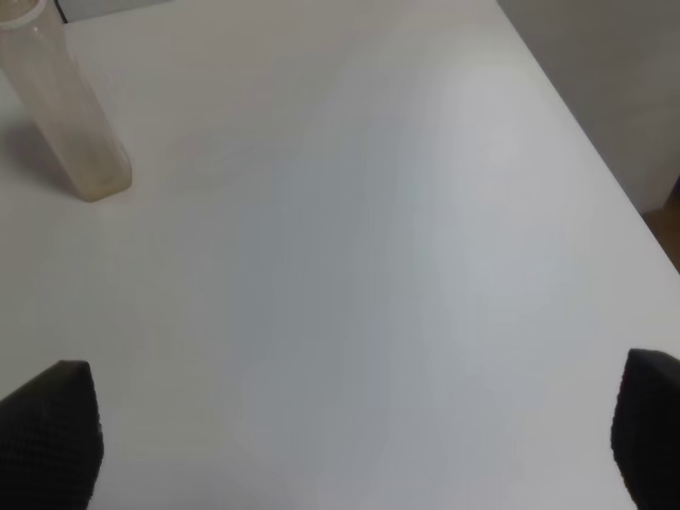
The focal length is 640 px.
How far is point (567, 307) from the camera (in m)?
0.39
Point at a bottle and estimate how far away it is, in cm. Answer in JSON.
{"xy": [66, 112], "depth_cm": 43.0}
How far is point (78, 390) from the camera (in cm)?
11.0
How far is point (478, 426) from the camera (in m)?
0.35
